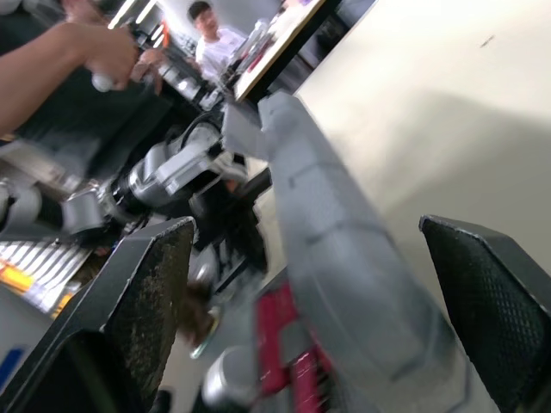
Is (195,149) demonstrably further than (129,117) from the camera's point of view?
No

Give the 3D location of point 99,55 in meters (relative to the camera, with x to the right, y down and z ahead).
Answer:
(-0.260, -0.226, 0.488)

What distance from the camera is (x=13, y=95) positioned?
424 mm

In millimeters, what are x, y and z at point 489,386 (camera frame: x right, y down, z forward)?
(45, 37, 70)

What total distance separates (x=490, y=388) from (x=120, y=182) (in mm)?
374

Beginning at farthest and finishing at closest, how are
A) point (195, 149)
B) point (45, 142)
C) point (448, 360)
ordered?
point (45, 142)
point (195, 149)
point (448, 360)

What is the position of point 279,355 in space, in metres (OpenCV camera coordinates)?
(0.002, 0.109, 0.248)

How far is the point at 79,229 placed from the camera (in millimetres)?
397

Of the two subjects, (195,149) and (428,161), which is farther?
(195,149)

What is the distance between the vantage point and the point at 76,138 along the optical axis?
0.885m

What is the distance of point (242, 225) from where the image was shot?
310mm

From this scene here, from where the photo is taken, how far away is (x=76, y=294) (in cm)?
6.0

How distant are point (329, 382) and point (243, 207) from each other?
165 mm

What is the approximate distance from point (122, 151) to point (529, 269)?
38.39 inches

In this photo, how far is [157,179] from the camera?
0.940 ft

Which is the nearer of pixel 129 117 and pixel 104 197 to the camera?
pixel 104 197

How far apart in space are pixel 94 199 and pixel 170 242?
0.385 metres

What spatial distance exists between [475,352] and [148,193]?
11.88 inches

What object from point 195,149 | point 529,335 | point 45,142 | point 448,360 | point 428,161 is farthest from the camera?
point 45,142

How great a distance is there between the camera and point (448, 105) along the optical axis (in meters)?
0.257

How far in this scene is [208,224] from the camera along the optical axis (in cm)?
30.5

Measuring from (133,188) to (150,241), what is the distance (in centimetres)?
28.8

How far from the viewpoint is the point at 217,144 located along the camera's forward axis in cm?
28.5
